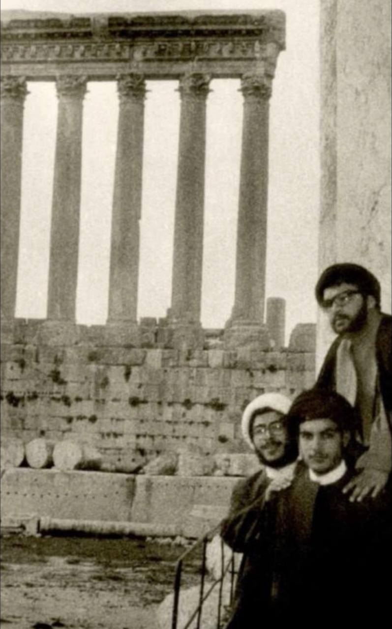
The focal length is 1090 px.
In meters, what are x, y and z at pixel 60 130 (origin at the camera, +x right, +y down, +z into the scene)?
(-3.16, -4.28, 25.39)

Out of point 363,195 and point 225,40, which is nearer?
point 363,195

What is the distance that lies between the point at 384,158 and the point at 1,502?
51.7ft

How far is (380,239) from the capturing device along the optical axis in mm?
3191

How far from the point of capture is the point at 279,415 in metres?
3.27

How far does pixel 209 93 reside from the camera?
2528cm

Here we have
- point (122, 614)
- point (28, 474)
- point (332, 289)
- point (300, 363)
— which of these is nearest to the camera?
point (332, 289)

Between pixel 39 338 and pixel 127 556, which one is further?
pixel 39 338

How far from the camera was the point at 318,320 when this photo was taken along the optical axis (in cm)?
374

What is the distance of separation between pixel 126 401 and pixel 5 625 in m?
13.1

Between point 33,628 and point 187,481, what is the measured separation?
27.6 feet

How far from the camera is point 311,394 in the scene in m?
2.97

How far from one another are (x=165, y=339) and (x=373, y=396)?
20.7 m

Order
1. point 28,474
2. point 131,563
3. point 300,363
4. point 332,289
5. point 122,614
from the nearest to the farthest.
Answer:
point 332,289
point 122,614
point 131,563
point 28,474
point 300,363

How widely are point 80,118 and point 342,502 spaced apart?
76.7 feet

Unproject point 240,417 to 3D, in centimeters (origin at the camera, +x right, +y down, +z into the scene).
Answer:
(91, 212, 2227)

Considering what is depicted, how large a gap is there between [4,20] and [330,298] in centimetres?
2320

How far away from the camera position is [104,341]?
78.3 feet

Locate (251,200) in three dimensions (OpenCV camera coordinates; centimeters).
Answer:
(124, -254, 2433)

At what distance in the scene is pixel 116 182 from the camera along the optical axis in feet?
81.4

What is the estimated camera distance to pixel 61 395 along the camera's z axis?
22969 millimetres

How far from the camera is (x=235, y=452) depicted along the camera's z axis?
21750mm

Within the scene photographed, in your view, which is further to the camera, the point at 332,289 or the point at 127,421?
the point at 127,421
